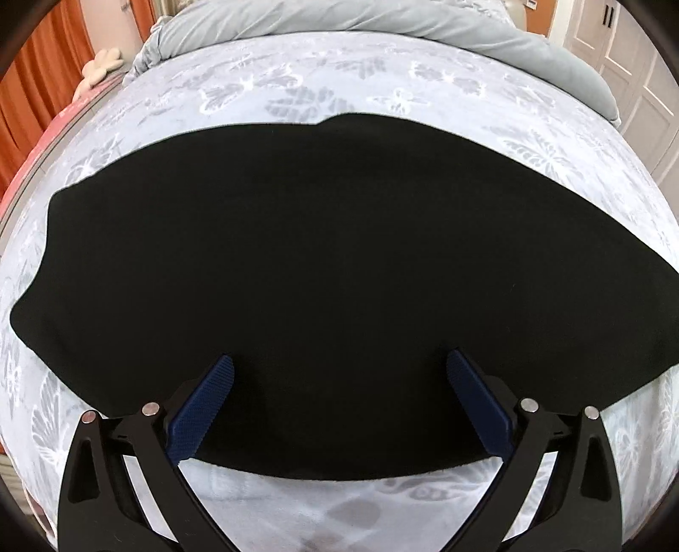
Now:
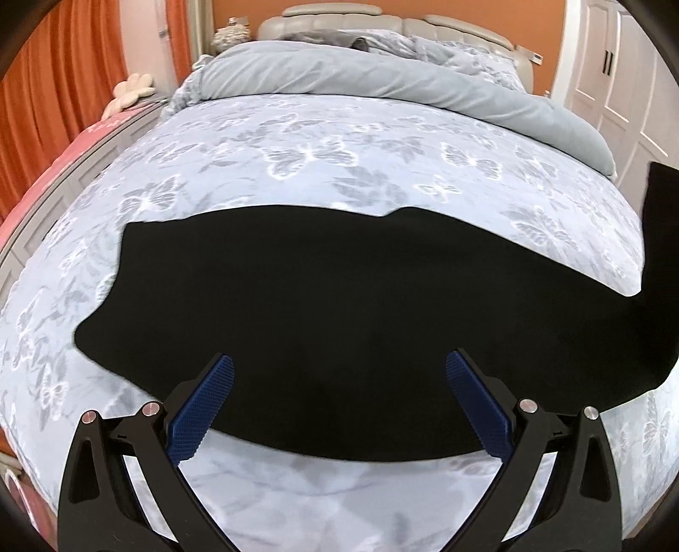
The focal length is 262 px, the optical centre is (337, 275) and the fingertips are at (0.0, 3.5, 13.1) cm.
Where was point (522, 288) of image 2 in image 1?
[514, 214]
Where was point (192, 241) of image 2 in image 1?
[110, 197]
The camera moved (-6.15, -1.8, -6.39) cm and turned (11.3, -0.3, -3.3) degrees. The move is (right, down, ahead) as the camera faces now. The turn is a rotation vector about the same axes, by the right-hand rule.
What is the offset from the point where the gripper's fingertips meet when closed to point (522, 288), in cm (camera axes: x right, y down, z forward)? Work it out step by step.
In image 1: (514, 214)
Lens distortion: too large to triangulate
Depth ≈ 21.1 cm
Right of the camera ≈ 18.2 cm
Down from the camera ≈ 1.2 cm
From the fingertips = (right, down, depth) − fingertips = (18.2, 1.2, 21.1) − (0.0, 3.5, 13.1) = (18.2, -2.3, 8.0) cm
Between the fingers? no
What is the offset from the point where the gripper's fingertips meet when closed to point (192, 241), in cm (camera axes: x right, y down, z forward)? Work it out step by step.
In image 1: (110, 197)
Lens distortion: too large to triangulate
Depth ≈ 23.6 cm
Right of the camera ≈ -14.9 cm
Down from the camera ≈ -3.5 cm
From the fingertips = (right, down, depth) − fingertips = (-14.9, -3.5, 23.6) − (0.0, 3.5, 13.1) = (-14.9, -7.0, 10.5) cm
Between the fingers? no
